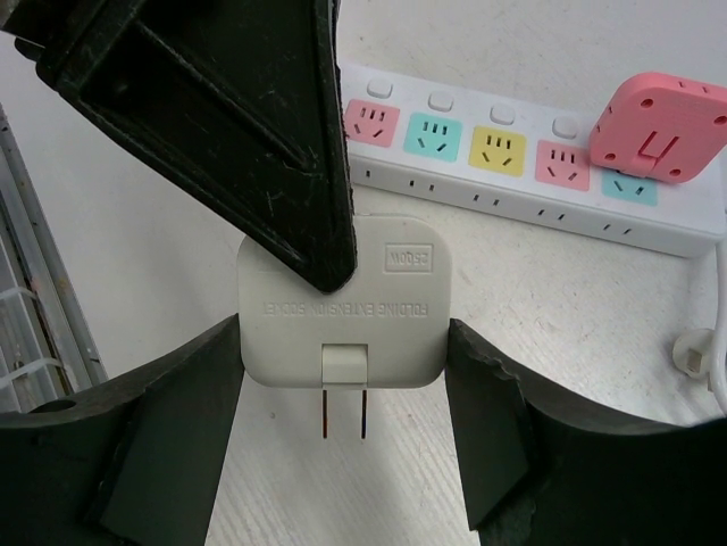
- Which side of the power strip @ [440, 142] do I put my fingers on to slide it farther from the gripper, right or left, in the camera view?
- left
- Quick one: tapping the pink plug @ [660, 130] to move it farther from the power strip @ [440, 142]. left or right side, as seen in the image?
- left
